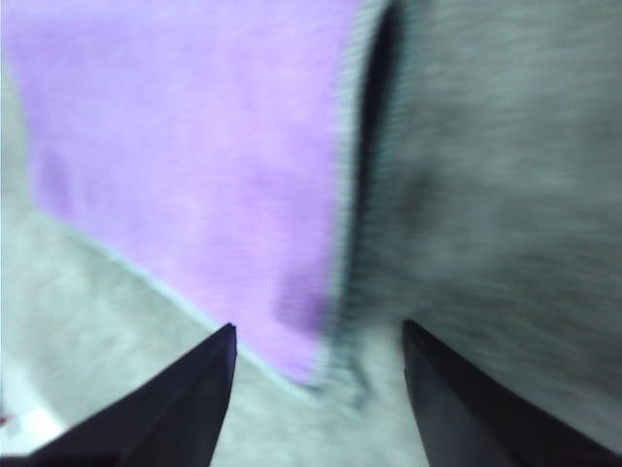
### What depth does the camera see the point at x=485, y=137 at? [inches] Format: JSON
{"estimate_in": 4.2}

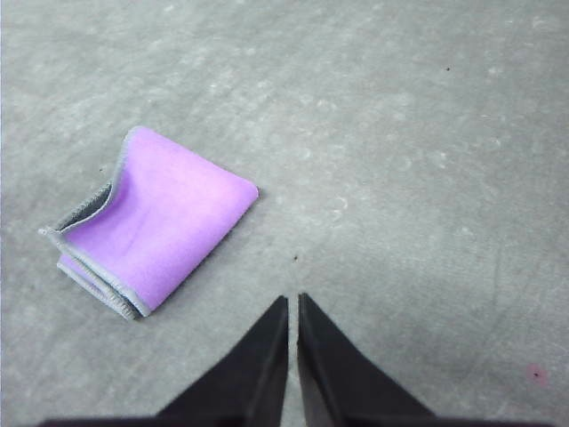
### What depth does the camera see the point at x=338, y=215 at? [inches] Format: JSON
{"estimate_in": 12.0}

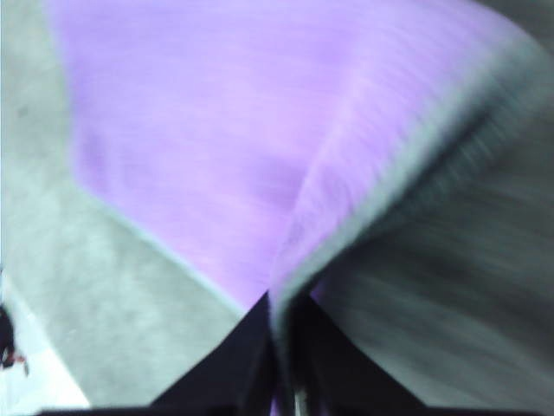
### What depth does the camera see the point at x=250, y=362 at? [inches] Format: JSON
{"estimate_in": 3.2}

